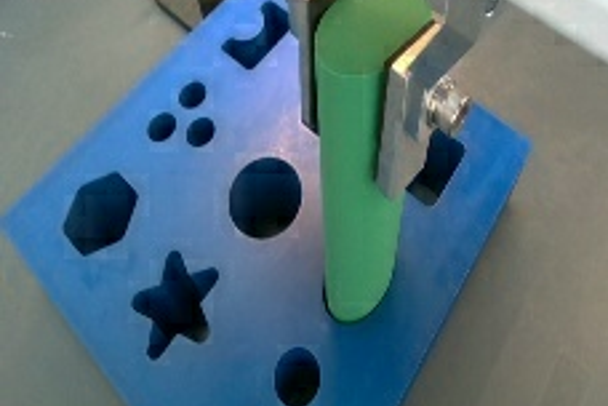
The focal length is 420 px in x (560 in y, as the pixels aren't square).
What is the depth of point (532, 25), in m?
0.376
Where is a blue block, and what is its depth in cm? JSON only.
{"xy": [193, 316], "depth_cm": 26.1}
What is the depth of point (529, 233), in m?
0.291
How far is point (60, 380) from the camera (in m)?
0.256
